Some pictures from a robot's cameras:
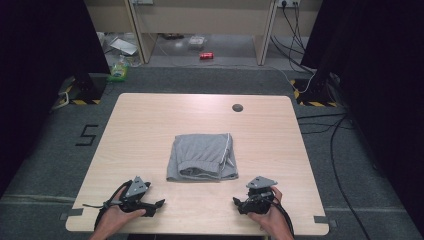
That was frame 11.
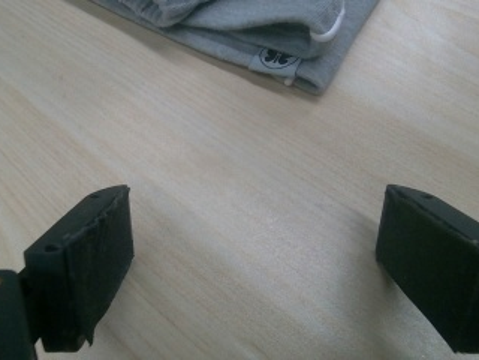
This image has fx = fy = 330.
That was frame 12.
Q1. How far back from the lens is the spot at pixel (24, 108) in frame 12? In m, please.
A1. 0.13 metres

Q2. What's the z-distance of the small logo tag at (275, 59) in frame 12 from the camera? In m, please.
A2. 0.13 metres

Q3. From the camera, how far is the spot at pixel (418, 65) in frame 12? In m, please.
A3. 0.14 metres

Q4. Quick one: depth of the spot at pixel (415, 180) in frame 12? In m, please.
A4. 0.12 metres

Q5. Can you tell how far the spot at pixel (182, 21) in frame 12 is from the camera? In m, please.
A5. 0.14 metres

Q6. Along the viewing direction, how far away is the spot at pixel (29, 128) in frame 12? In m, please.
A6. 0.12 metres

